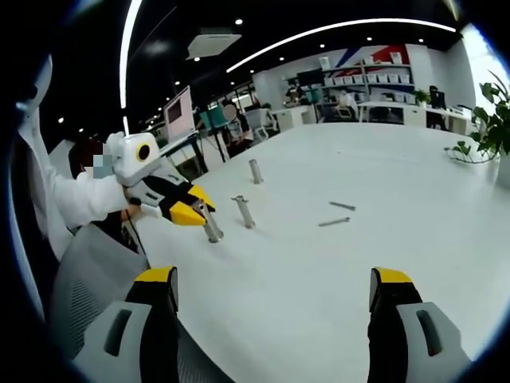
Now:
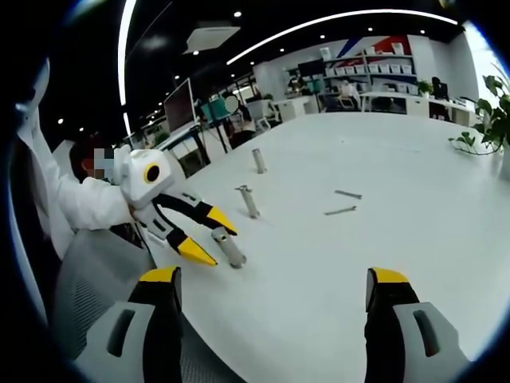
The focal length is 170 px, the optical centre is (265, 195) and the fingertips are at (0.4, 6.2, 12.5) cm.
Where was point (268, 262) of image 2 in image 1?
[263, 270]
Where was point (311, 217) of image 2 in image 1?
[306, 227]
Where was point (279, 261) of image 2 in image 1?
[274, 269]
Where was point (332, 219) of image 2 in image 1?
[327, 229]
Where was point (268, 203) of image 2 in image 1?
[264, 212]
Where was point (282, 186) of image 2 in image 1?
[278, 197]
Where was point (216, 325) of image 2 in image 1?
[211, 329]
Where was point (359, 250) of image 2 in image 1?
[352, 260]
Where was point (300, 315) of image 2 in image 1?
[294, 321]
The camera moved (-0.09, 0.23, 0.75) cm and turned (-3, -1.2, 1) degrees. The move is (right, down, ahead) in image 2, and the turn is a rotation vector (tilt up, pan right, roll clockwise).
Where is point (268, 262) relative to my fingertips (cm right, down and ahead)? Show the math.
Same point in image 1: (263, 270)
Lens distortion: small
With the camera's turn undone = (263, 270) rotated by (3, 1.2, -1) degrees = (268, 260)
Disparity in y = 260 − 262 = -2 px, too small to triangulate
Depth by eye ≈ 21.4 cm
Right of the camera ≈ 0.4 cm
Down from the camera ≈ 8.9 cm
From the fingertips = (right, down, depth) − fingertips = (0.4, 8.9, 21.4) − (0.4, 6.2, 12.5) = (0.0, 2.7, 8.9) cm
If I closed now, would that point be between the fingertips? no
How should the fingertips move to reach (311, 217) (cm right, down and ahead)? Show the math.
Same point in image 1: (306, 227)
Lens distortion: small
With the camera's turn undone = (306, 227) rotated by (3, 1.2, -1) degrees = (310, 217)
Disparity in x = 310 − 311 = -1 px, too small to triangulate
Depth by eye ≈ 26.1 cm
Right of the camera ≈ 7.3 cm
Down from the camera ≈ 3.5 cm
From the fingertips = (right, down, depth) − fingertips = (7.3, 3.5, 26.1) − (0.4, 6.2, 12.5) = (6.9, -2.7, 13.6) cm
If I closed now, would that point be between the fingertips? no
